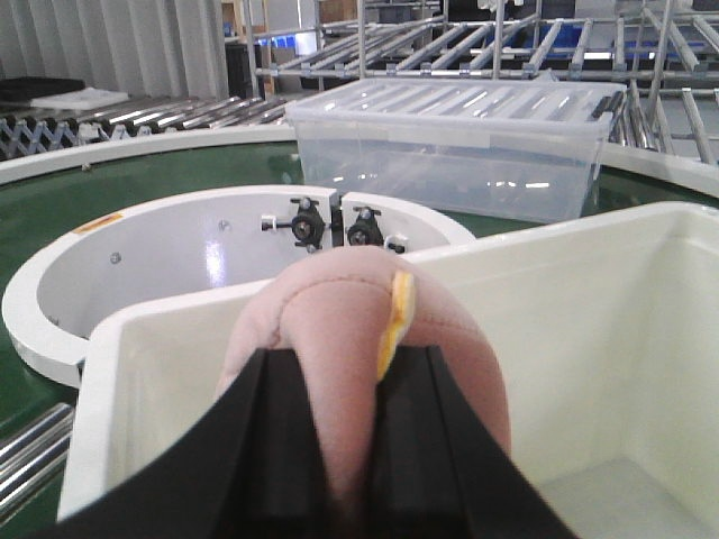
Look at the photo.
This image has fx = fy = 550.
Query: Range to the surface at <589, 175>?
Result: approx. 0.869 metres
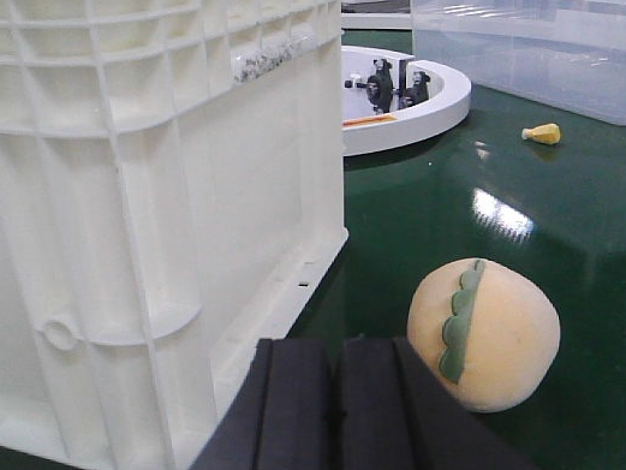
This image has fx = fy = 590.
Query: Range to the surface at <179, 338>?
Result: approx. 0.265 metres
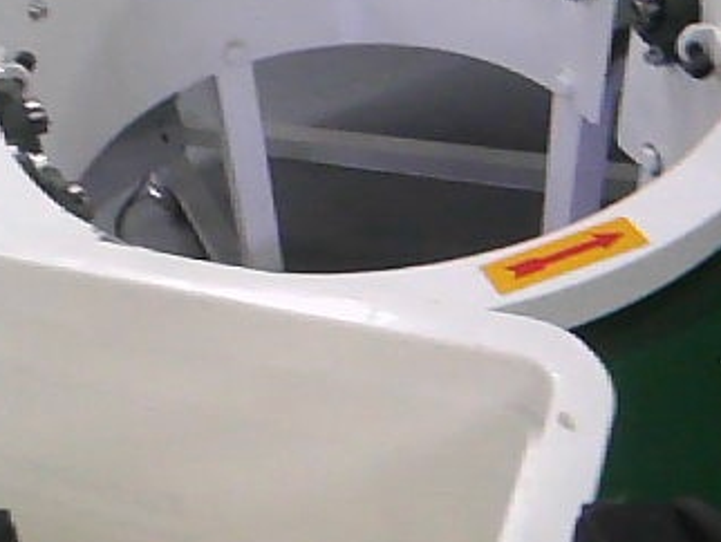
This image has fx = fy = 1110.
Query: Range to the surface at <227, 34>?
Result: approx. 1.084 metres
